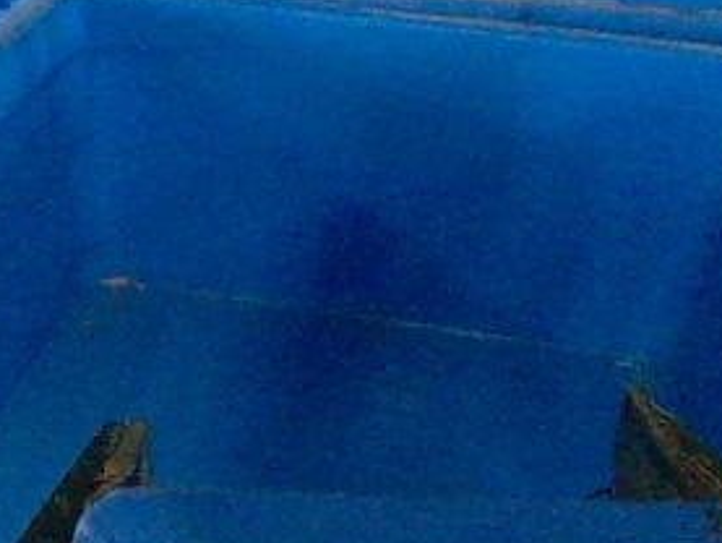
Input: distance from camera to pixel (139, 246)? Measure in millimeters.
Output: Around 519 millimetres
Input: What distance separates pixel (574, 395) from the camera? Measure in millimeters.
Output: Around 484 millimetres
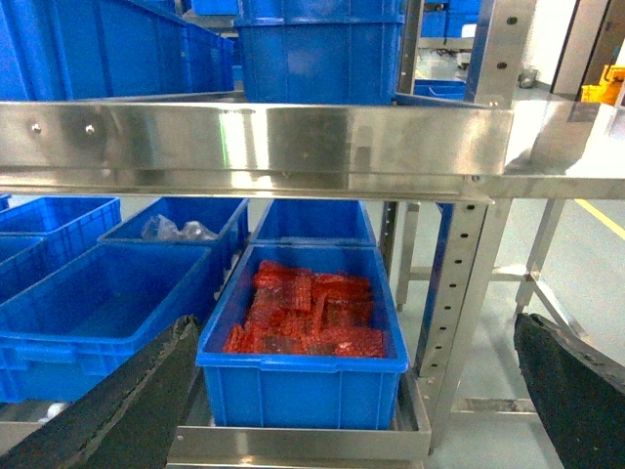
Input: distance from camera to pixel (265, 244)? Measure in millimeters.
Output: Around 1050 millimetres
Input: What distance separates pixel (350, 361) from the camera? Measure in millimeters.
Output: Around 623 millimetres
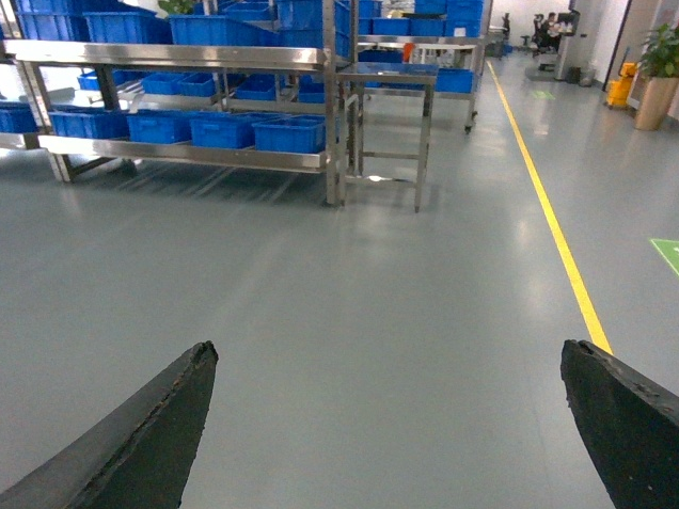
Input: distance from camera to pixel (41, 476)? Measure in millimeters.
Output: Around 62 millimetres
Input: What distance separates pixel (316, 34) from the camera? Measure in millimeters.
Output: Around 2537 millimetres
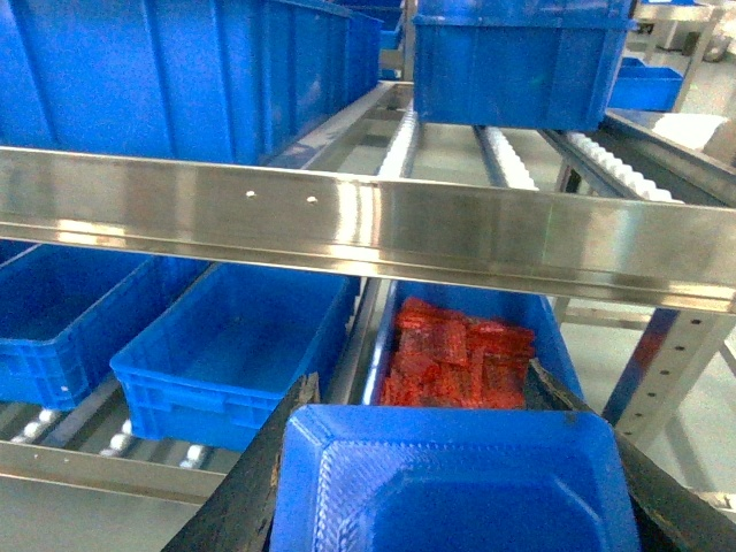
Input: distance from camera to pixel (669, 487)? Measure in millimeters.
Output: Around 64 millimetres
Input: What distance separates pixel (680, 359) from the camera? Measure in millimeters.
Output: Around 643 millimetres
